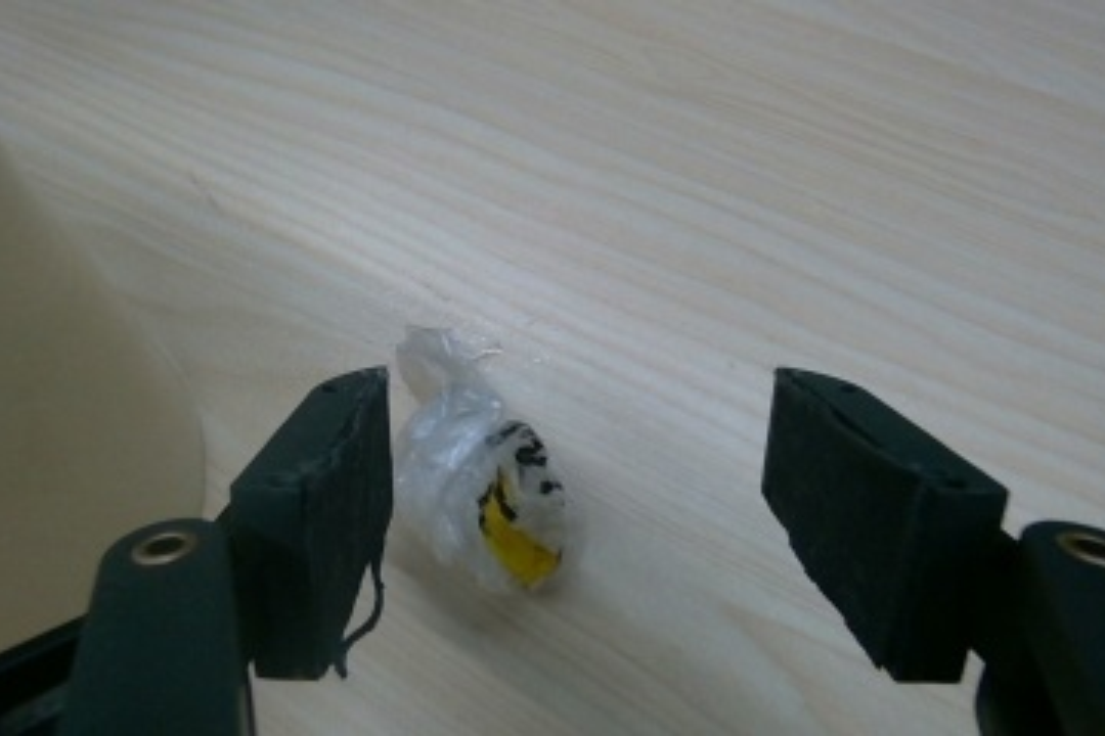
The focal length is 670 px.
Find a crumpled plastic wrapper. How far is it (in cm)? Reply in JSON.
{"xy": [483, 486], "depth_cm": 13.6}
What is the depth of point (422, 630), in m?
0.155
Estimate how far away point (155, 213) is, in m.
0.215
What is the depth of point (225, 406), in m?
0.183
